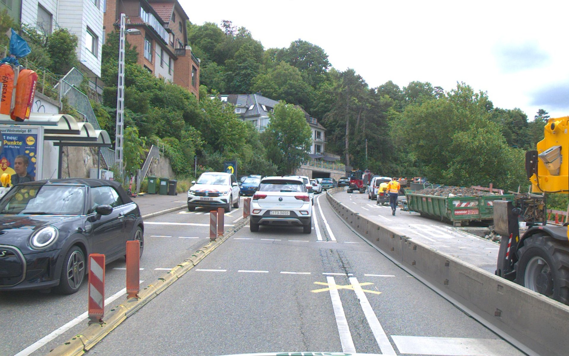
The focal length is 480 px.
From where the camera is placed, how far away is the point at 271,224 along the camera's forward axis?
12.7 metres

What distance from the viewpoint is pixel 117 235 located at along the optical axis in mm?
7613

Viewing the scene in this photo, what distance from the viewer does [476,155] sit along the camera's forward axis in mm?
36395

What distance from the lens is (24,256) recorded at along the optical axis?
5785 millimetres

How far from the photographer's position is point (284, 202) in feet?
41.6

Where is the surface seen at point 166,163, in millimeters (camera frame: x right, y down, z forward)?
(-9584, -868, 37577)

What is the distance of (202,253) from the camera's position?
9.13 metres

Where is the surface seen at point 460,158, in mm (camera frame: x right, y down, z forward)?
(13170, -1193, 36667)

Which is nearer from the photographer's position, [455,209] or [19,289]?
[19,289]

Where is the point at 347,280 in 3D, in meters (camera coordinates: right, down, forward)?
(0.91, 1.56, 7.43)

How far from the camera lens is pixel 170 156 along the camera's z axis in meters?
37.2

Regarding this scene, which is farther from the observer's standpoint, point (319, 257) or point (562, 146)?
point (319, 257)

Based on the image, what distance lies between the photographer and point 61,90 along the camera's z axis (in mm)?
21760

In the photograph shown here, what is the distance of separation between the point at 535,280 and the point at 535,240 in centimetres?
43

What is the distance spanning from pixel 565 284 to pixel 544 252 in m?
0.44

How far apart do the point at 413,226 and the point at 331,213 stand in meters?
5.33

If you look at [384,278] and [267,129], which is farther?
[267,129]

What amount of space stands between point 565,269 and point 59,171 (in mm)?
16888

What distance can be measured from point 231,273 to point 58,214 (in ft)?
8.90

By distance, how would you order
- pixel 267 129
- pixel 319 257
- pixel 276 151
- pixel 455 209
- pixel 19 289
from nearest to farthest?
pixel 19 289, pixel 319 257, pixel 455 209, pixel 276 151, pixel 267 129

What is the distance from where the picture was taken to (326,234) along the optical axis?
13.7 meters

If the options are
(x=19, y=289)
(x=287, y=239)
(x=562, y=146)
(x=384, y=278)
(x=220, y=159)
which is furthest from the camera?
(x=220, y=159)

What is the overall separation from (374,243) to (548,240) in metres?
6.68
